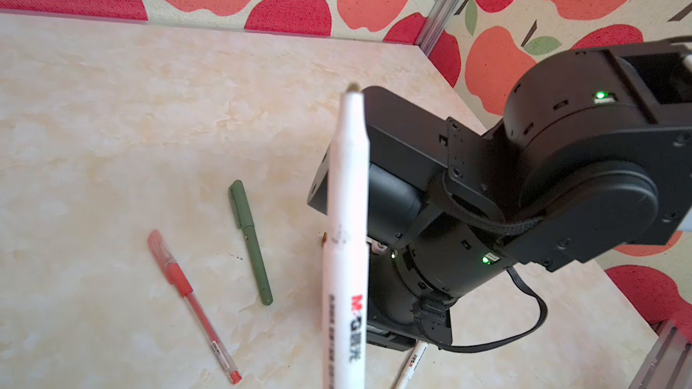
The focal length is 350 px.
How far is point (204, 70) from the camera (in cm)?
48.0
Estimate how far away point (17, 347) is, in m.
0.249
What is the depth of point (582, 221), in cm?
15.7
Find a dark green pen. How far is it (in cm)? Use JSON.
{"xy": [237, 192], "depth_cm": 38.2}
